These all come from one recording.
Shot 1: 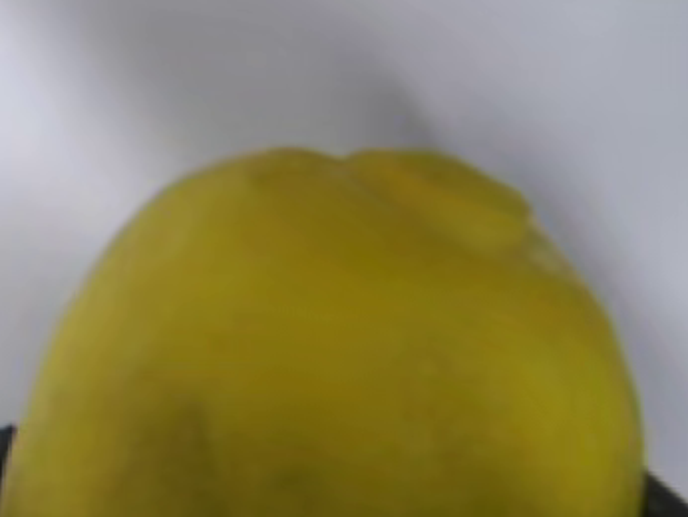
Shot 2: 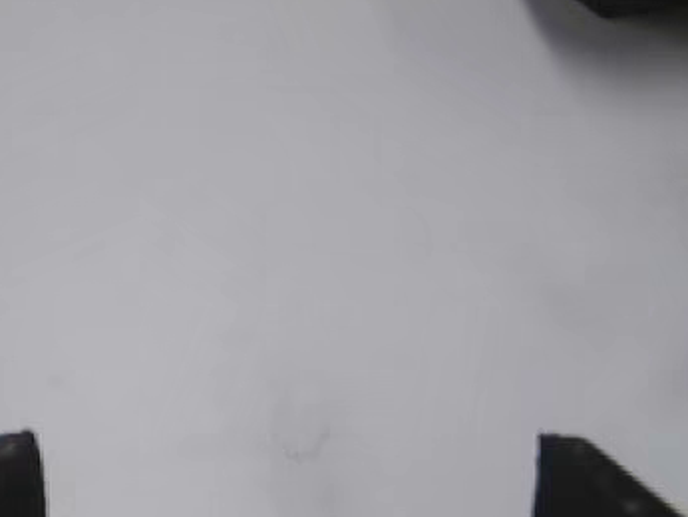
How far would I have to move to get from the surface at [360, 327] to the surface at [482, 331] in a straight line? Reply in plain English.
~4.7cm
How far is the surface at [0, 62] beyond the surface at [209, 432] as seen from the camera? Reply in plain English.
7.2cm more distance.
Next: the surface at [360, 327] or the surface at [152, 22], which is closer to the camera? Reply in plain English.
The surface at [360, 327] is closer.
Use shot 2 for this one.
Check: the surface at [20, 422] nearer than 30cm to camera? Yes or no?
no
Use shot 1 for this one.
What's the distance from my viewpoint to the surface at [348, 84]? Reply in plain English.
Around 19.9cm.
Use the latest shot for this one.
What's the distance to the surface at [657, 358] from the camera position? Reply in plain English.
Looks like 38.2cm.
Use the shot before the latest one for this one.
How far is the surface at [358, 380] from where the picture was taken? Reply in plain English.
8.4cm.
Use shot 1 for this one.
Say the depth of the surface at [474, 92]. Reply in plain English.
20.3cm.
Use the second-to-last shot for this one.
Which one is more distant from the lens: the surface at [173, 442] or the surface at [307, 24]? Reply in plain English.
The surface at [307, 24] is further away.
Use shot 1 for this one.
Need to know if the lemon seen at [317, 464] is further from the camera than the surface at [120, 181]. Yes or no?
no
